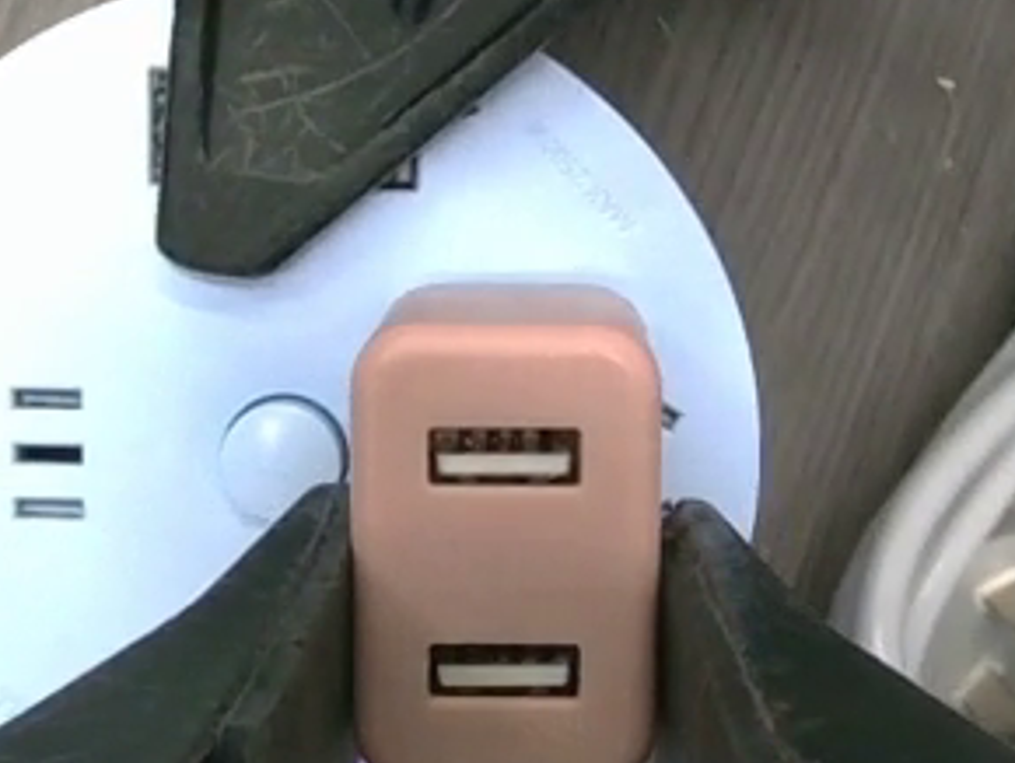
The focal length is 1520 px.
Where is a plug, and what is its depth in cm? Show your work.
Location: (502, 516)
Opposite edges: (351, 537), (659, 537)
Span in the image = 659 - 351 = 308 px
Physical span ≈ 2.5 cm
Distance from the camera = focal length * physical span / span in the image = 1520 * 2.5 / 308 = 12.3 cm
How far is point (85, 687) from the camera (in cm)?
9.5
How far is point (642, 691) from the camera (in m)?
0.125
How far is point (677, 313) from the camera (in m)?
0.168
